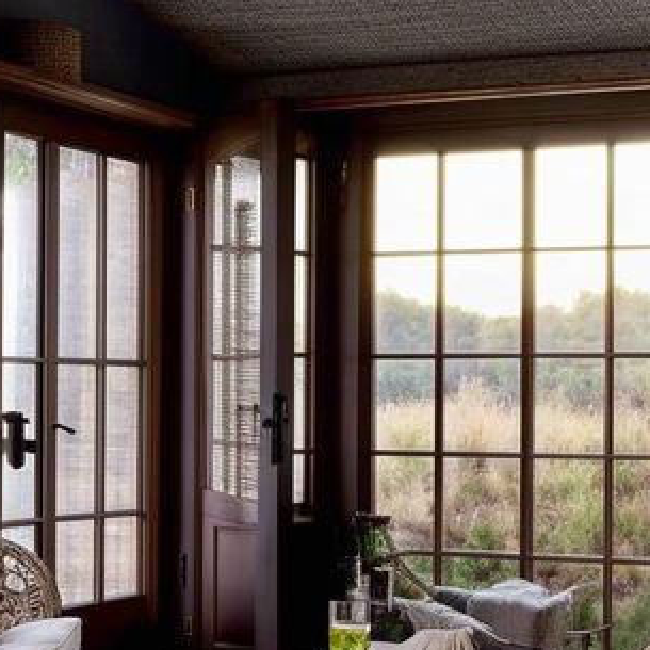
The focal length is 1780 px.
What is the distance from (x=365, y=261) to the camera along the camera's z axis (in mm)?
6148

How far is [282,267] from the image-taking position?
18.3ft

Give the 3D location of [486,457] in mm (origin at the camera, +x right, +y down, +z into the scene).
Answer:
(543, 443, 5948)

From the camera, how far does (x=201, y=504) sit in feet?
19.3

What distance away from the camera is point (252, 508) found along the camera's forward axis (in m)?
5.74

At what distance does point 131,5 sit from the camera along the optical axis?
574cm

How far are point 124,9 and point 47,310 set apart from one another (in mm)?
1026

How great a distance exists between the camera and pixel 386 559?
5910 mm

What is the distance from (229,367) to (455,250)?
86 centimetres

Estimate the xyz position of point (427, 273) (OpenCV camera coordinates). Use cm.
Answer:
(35, -17, 607)

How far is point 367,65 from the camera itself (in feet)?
19.1

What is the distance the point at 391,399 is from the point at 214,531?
79 centimetres

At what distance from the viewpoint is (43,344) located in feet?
17.7

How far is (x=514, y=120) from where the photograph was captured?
19.5 feet

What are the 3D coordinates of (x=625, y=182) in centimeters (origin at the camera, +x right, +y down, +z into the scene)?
(99, -47, 586)

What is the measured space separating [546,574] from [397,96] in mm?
1662

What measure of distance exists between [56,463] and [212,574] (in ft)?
2.34

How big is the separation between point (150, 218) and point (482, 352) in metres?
1.20
